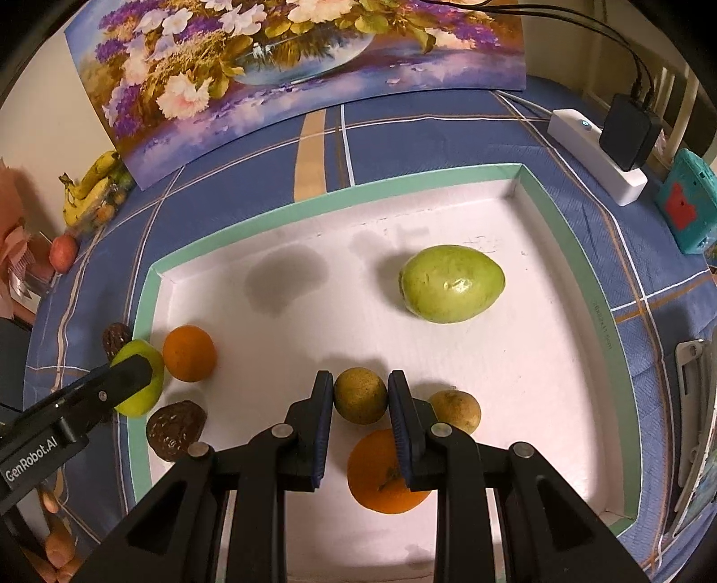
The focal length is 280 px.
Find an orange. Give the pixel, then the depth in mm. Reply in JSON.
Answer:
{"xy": [386, 478], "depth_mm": 91}

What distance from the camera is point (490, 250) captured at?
6.08 inches

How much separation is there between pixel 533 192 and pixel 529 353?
10.3cm

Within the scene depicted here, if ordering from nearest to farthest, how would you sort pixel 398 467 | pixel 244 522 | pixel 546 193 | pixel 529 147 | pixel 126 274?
pixel 244 522 < pixel 398 467 < pixel 546 193 < pixel 529 147 < pixel 126 274

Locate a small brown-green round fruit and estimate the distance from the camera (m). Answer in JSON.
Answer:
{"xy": [361, 397], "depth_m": 0.111}

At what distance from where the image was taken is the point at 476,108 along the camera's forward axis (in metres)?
0.222

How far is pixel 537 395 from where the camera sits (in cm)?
11.7

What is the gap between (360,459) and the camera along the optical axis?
3.94 inches

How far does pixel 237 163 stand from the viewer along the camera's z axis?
0.253 m

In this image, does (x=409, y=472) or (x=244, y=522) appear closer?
(x=244, y=522)

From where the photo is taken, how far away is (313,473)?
0.065 m

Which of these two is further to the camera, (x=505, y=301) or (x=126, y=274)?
(x=126, y=274)

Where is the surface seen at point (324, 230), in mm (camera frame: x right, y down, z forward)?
(-22, -53, 182)

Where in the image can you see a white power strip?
[596,157]

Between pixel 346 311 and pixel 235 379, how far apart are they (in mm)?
81

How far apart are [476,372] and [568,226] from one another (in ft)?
0.331

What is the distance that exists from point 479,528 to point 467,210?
17.8cm

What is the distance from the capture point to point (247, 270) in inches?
7.32

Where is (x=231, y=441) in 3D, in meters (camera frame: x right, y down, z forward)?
(-0.076, 0.080, 0.140)

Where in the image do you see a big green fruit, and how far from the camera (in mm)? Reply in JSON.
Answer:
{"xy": [453, 289], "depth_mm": 117}

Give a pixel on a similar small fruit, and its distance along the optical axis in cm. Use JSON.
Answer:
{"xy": [455, 411], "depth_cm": 10.7}

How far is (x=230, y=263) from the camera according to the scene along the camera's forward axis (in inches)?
7.56
